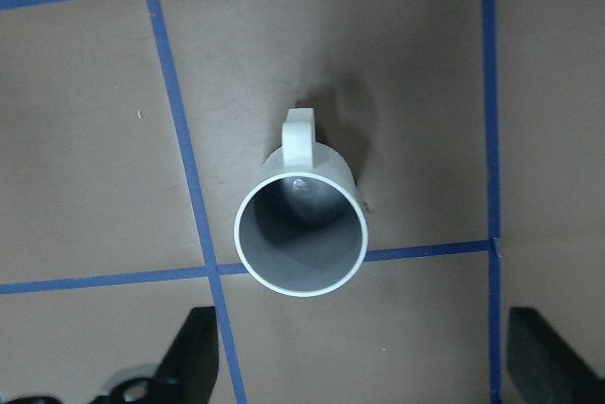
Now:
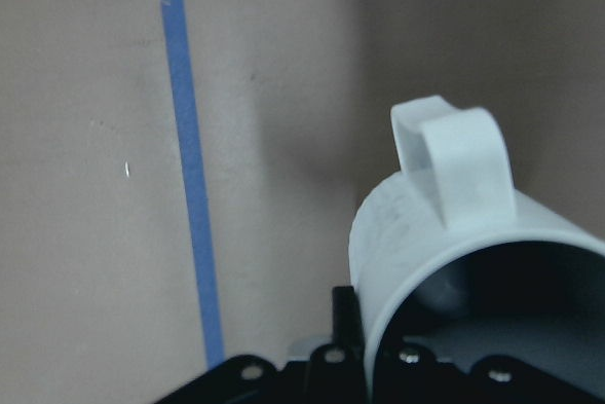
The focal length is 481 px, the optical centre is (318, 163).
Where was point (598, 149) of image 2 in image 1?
[440, 72]
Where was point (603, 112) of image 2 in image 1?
[441, 46]
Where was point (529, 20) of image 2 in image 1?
out of view
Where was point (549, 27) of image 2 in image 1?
out of view
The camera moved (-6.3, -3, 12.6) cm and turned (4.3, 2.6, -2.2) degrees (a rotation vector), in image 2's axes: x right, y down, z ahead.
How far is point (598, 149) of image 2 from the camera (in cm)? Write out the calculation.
Same point in image 1: (440, 72)
Lens distortion: small
With the camera's turn undone = (440, 72) rotated by (-4.3, -2.6, 2.2) degrees = (418, 114)
Disparity in x = 418 - 598 = -180 px
Pixels from centre = 418 - 318 = 100 px
Depth = (focal length · move right - pixels from centre · move ahead) / disparity = (481 · (-6.3) - 100 · 12.6) / (-180) = (-3030.3 - 1260) / (-180) = -4290.3 / (-180) = 23.8 cm
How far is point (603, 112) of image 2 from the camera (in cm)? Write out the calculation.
Same point in image 1: (441, 46)
Lens distortion: small
With the camera's turn undone = (441, 46) rotated by (-4.3, -2.6, 2.2) degrees = (420, 89)
Disparity in x = 420 - 603 = -183 px
Pixels from centre = 420 - 318 = 102 px
Depth = (focal length · move right - pixels from centre · move ahead) / disparity = (481 · (-6.3) - 102 · 12.6) / (-183) = (-3030.3 - 1285.2) / (-183) = -4315.5 / (-183) = 23.6 cm
